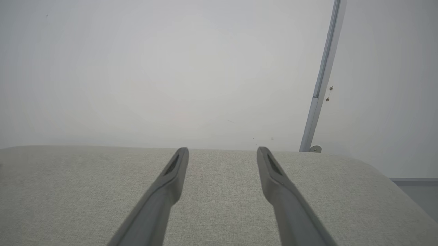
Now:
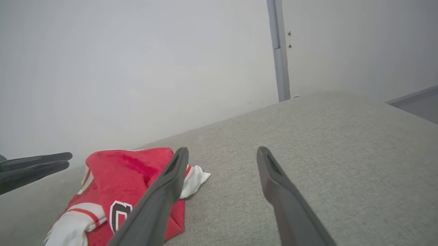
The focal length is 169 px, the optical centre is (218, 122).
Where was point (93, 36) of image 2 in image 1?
[153, 35]
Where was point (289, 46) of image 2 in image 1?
[327, 99]
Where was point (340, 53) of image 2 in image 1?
[372, 120]
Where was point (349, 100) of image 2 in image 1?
[374, 179]
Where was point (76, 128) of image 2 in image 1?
[105, 109]
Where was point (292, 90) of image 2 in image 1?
[315, 139]
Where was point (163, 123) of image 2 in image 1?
[185, 131]
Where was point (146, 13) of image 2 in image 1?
[208, 30]
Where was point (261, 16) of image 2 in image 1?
[311, 65]
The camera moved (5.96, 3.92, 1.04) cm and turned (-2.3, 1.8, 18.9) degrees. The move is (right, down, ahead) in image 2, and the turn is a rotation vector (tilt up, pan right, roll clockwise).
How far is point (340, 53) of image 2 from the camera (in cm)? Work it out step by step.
In image 1: (372, 120)
Lens distortion: too large to triangulate
Depth by eye ~ 55.9 cm
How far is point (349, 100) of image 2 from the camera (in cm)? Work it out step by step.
In image 1: (374, 179)
Lens distortion: too large to triangulate
Depth by eye ~ 32.6 cm
